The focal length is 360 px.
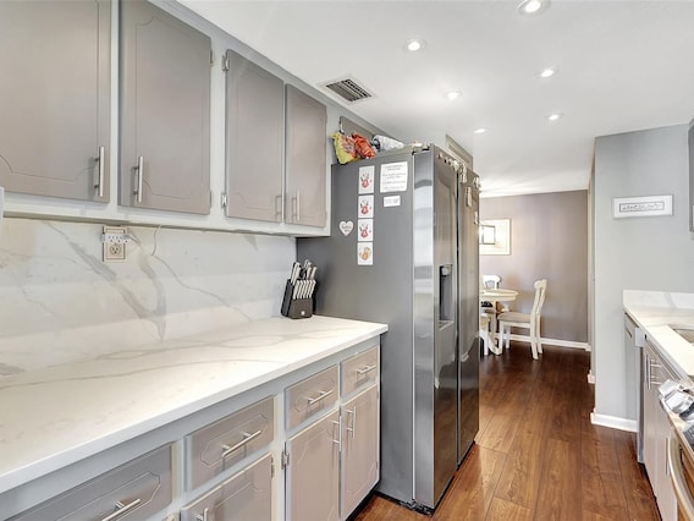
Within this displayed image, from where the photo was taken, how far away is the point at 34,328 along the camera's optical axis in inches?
48.0

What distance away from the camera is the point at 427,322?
187 centimetres

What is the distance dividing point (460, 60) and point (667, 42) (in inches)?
35.1

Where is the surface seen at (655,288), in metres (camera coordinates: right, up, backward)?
(2.33, -0.21, -2.75)

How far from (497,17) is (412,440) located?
6.51 feet

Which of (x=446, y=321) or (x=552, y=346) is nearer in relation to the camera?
(x=446, y=321)

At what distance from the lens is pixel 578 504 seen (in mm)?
1946

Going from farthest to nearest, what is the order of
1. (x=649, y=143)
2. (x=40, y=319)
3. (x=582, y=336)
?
(x=582, y=336)
(x=649, y=143)
(x=40, y=319)

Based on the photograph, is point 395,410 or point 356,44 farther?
point 395,410

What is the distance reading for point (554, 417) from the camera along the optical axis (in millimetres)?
3008

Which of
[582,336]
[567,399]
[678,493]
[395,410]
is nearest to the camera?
[678,493]

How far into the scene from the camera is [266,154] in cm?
173

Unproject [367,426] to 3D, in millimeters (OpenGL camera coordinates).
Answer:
(102, -839, -1845)

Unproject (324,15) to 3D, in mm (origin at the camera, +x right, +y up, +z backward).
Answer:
(-90, 976, -1450)

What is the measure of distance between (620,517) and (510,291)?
11.1 ft

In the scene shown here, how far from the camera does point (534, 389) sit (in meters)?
3.65

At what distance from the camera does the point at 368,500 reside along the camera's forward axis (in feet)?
6.47

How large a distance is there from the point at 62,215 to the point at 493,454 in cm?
269

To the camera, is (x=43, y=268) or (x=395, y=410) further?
(x=395, y=410)

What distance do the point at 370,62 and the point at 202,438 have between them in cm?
174

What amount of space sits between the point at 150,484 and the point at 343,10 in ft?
5.52

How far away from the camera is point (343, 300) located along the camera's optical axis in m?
2.13

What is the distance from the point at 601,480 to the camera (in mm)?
2168
